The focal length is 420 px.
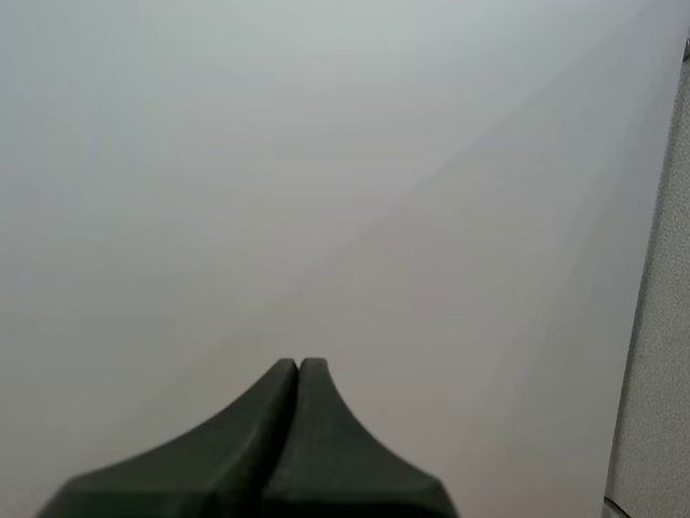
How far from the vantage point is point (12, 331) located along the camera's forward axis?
361 mm

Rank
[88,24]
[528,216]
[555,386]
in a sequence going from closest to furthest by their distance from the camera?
1. [88,24]
2. [528,216]
3. [555,386]

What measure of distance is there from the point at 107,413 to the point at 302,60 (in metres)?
0.368

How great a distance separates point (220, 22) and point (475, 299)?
13.34 inches

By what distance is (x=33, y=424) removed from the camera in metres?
0.384

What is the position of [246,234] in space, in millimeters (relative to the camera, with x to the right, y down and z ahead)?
(-90, -25, 372)

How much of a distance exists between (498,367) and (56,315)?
0.431 metres

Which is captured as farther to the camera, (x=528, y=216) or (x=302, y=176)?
(x=528, y=216)

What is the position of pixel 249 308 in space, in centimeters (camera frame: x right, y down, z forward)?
(-9.1, 4.2, 38.9)

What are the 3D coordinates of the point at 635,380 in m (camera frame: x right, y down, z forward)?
(0.325, 0.132, 0.467)

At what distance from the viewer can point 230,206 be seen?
0.365 m

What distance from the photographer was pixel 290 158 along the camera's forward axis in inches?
14.30

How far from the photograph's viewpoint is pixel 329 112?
36.0 cm

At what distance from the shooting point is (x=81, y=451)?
398 mm

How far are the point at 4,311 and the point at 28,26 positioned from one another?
9.06 inches

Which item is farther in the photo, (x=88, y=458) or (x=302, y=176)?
(x=88, y=458)

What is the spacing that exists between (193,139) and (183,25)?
0.289 feet

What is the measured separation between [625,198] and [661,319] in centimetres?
13.3

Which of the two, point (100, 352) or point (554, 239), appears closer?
point (100, 352)

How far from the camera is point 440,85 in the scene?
14.56 inches

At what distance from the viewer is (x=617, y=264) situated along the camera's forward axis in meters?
0.438

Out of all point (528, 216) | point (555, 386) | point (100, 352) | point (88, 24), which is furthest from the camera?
point (555, 386)

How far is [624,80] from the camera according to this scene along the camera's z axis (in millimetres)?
395
